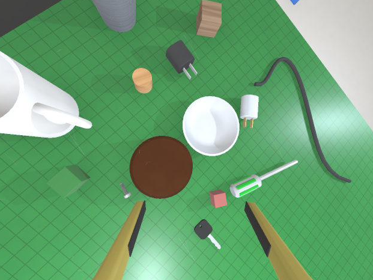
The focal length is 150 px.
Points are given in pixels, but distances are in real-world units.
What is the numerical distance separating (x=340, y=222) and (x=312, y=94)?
0.856ft

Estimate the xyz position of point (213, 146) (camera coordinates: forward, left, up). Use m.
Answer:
(0.247, -0.044, -0.010)

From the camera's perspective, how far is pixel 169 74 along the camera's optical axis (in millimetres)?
246

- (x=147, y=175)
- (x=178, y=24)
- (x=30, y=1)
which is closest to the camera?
(x=147, y=175)

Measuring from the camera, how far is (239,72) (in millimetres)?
272

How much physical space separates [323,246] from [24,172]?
509mm

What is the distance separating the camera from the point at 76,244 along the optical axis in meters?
0.207

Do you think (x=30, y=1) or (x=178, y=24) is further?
(x=30, y=1)

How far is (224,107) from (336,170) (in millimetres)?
274

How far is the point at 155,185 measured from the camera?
0.198 m

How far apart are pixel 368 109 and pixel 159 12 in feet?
5.903

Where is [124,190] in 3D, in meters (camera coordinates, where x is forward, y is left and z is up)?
(0.216, 0.090, -0.072)

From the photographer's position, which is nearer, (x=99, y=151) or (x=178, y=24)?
(x=99, y=151)

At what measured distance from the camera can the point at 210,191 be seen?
249 mm

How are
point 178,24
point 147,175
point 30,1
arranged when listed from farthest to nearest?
point 30,1
point 178,24
point 147,175

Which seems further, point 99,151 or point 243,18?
point 243,18

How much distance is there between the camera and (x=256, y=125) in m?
0.274

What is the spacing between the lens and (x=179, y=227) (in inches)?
9.29

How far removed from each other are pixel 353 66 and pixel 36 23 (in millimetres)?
1895

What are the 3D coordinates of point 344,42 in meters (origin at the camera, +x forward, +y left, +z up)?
(1.210, -1.258, 0.782)

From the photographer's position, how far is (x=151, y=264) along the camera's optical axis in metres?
0.225

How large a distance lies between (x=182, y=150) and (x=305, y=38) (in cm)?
150.2

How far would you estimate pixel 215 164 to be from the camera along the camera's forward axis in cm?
25.4
